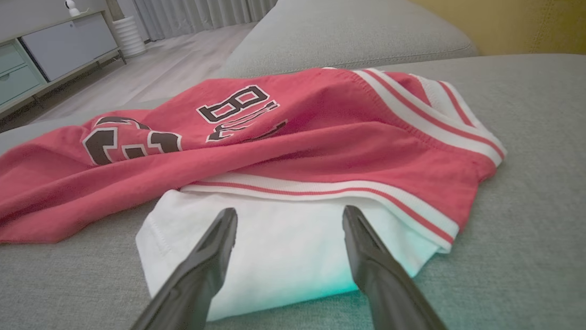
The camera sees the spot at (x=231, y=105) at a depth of 0.252 m.
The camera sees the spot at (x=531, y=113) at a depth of 0.209 m.
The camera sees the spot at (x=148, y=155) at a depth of 0.192 m.
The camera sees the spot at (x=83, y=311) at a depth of 0.128 m.
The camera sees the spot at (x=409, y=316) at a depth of 0.060 m.
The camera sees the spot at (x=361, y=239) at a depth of 0.087 m.
